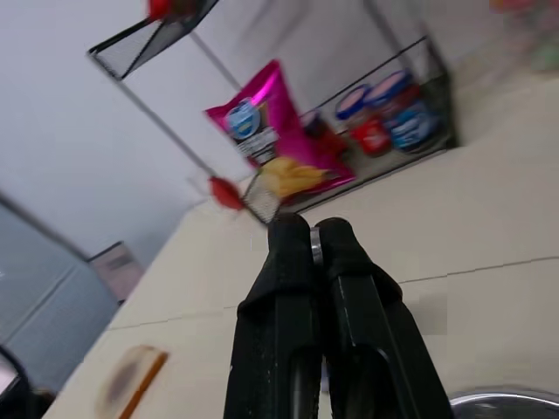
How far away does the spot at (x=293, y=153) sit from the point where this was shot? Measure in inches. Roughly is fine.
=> 18 inches, roughly.
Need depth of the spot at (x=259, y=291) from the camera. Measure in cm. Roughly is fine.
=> 6 centimeters, roughly.
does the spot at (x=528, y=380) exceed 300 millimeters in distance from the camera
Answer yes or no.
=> no
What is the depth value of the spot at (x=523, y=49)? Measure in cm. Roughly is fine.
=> Roughly 35 centimeters from the viewpoint.
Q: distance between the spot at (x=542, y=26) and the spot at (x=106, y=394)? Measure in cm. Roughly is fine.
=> That's roughly 71 centimeters.
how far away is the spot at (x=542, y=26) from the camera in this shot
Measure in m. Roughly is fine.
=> The spot at (x=542, y=26) sits about 0.32 meters away.
